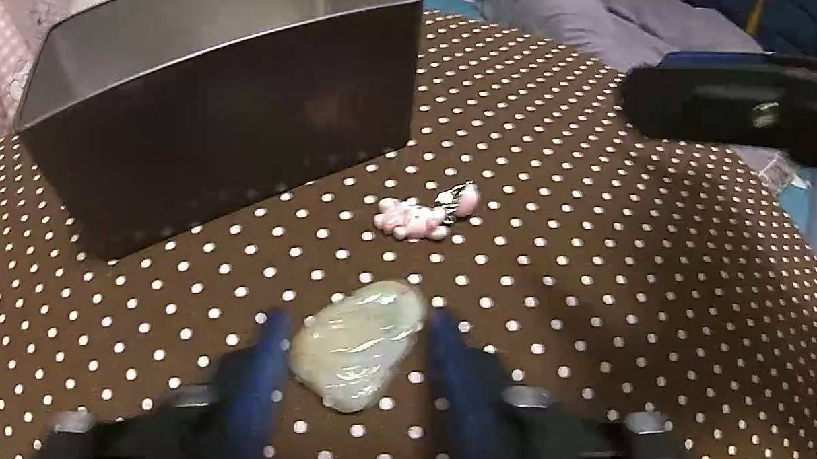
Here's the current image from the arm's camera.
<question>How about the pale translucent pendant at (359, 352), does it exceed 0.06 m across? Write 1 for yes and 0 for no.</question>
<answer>0</answer>
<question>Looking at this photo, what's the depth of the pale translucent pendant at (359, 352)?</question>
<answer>11.0 cm</answer>
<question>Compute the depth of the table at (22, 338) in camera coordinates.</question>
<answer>11.5 cm</answer>
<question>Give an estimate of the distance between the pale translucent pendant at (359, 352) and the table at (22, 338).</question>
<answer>12.9 cm</answer>
